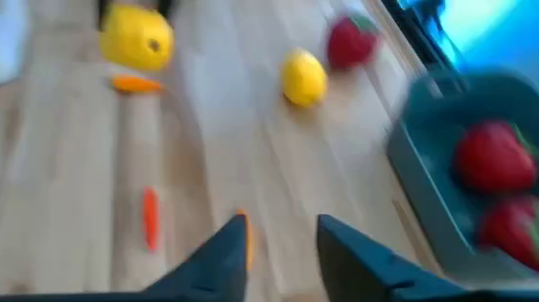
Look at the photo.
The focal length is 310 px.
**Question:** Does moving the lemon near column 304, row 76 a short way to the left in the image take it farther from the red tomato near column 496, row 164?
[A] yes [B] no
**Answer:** [A]

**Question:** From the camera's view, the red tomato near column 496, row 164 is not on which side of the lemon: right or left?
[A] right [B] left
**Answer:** [B]

